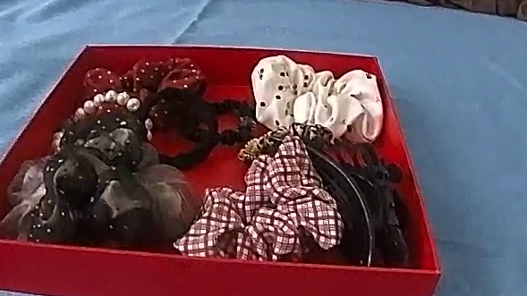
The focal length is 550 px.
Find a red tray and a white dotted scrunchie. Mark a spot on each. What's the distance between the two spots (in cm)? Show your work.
Red tray: pixel (208, 291), depth ≈ 25.2 cm
White dotted scrunchie: pixel (320, 97), depth ≈ 36.4 cm
Difference across the image ≈ 13.4 cm
Depth difference = 36.4 − 25.2 = 11.2 cm
Total distance = √(difference across the image² + depth difference²) = √(13.4² + 11.2²) = 17.5 cm
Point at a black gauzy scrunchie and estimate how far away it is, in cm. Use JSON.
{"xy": [92, 200], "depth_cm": 25.9}
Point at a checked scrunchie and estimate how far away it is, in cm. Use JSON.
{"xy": [271, 211], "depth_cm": 26.7}
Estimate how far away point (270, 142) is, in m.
0.32
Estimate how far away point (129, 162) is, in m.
0.29
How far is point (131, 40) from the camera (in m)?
0.52
